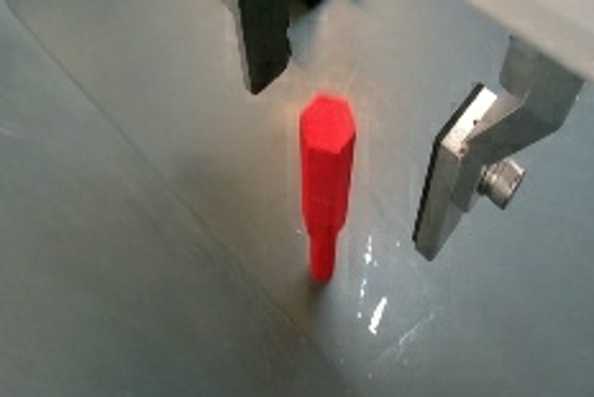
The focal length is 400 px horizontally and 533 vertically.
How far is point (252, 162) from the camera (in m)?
0.27
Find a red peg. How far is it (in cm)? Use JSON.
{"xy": [326, 124], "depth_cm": 15.3}
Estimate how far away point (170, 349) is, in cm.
16.2
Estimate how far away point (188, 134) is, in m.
0.28
